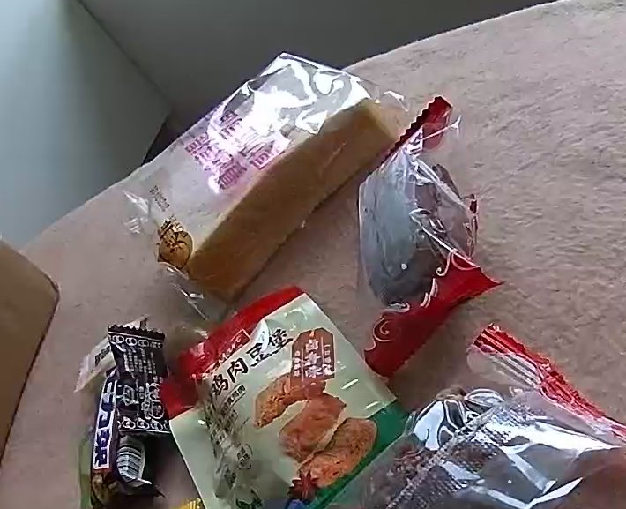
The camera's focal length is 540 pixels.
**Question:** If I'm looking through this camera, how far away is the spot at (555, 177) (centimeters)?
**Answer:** about 17.3 centimeters

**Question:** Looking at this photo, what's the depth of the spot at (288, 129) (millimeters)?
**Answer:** about 225 millimeters

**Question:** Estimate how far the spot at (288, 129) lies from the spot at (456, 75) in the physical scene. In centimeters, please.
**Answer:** about 8.4 centimeters

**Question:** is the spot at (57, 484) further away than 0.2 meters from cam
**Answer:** yep

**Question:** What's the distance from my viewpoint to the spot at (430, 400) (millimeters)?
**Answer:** about 150 millimeters

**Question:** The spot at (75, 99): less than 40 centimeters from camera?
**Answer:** nope

